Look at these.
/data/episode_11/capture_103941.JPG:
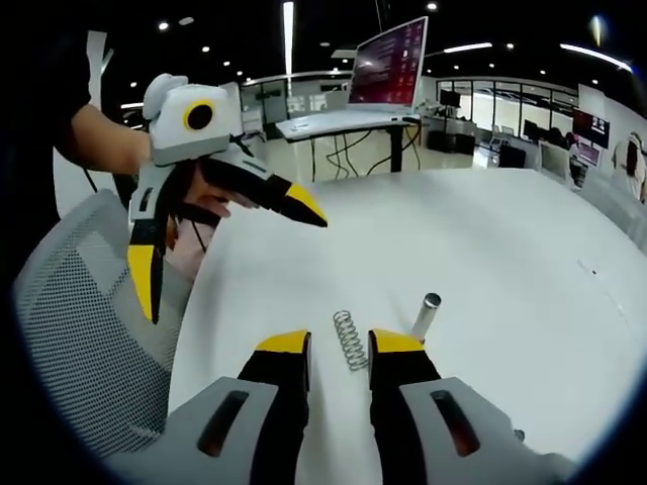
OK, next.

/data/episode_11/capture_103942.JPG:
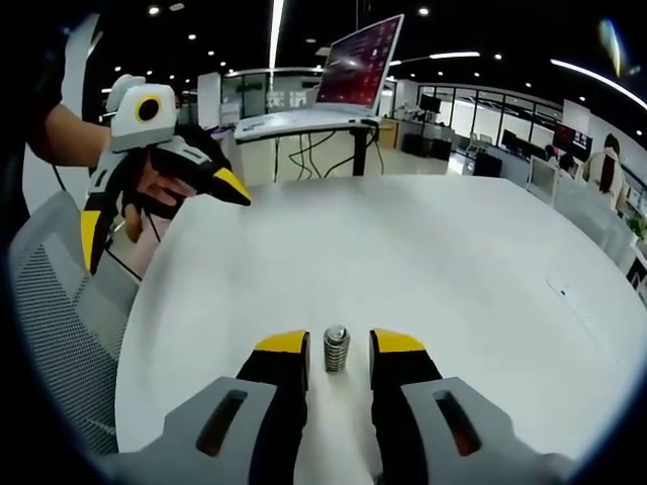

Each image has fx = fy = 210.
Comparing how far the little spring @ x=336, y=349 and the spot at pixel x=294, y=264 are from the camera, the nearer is the little spring @ x=336, y=349.
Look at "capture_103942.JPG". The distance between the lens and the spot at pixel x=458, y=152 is 444.4 cm.
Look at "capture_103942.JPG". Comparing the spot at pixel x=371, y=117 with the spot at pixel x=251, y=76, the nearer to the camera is the spot at pixel x=371, y=117.
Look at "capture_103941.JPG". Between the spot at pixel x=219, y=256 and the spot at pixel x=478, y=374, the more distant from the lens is the spot at pixel x=219, y=256.
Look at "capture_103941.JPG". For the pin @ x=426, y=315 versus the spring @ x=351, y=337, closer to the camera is the pin.
